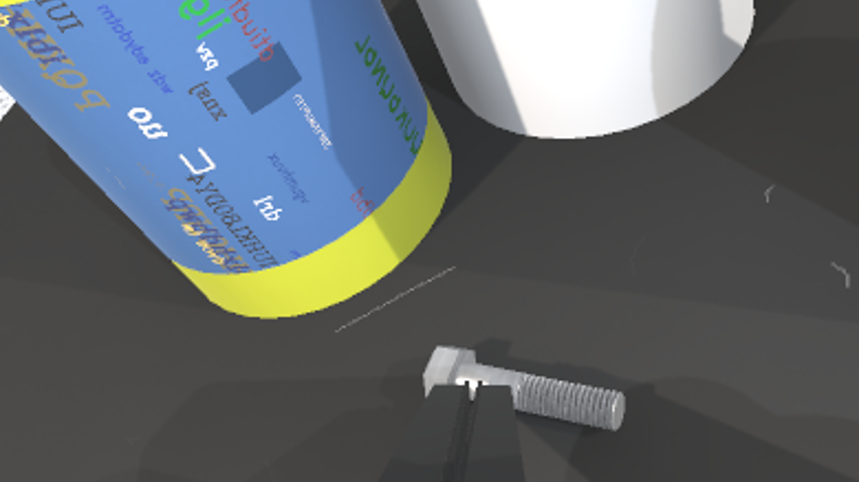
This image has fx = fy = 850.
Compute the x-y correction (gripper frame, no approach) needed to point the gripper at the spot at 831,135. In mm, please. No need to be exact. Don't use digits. sixty-four millimetres right / thirty-five millimetres up
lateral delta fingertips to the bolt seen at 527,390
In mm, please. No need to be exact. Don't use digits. eight millimetres right
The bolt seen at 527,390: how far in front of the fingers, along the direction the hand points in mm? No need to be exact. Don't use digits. five millimetres
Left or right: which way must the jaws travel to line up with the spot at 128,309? left
